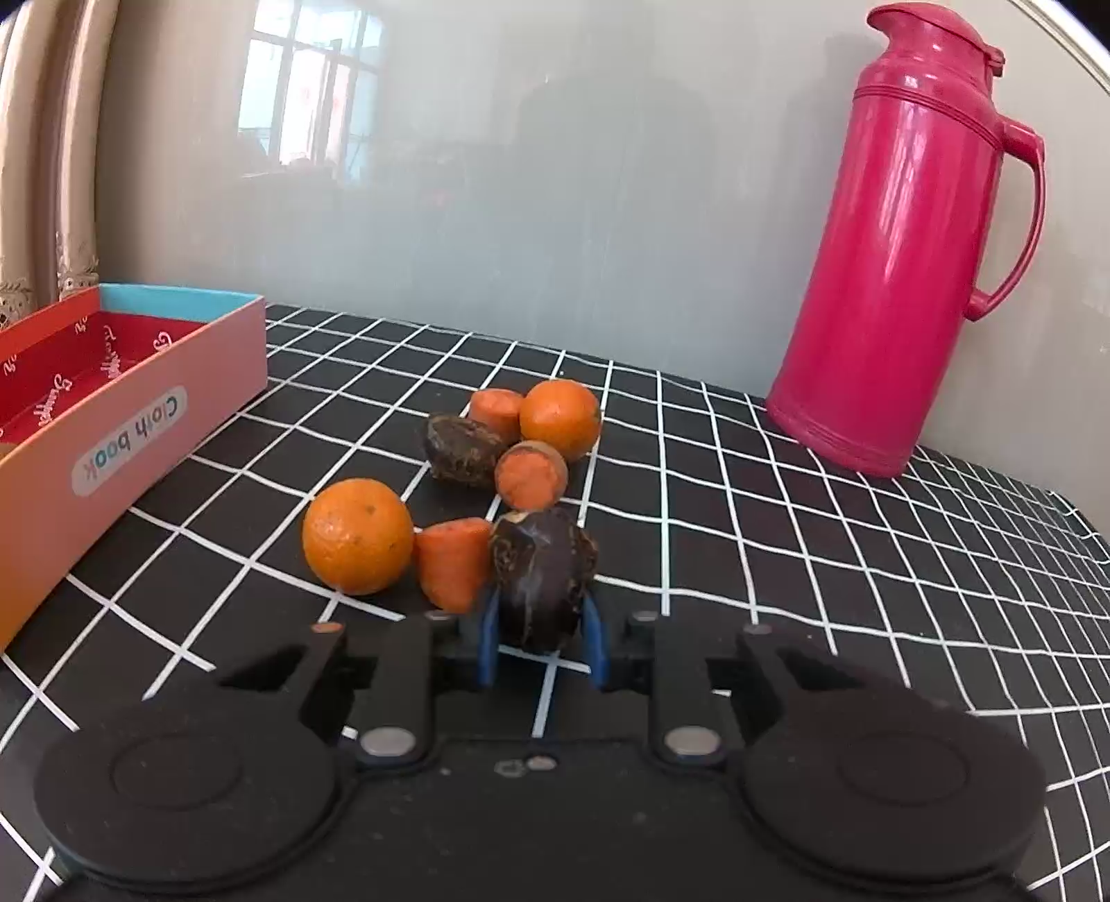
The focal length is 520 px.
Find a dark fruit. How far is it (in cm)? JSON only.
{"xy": [464, 452], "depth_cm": 22.2}
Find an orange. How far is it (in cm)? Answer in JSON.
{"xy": [356, 533], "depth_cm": 15.5}
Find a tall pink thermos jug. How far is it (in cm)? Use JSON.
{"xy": [892, 293], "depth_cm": 28.1}
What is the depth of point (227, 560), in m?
0.170
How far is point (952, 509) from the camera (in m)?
0.312
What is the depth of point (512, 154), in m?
0.375
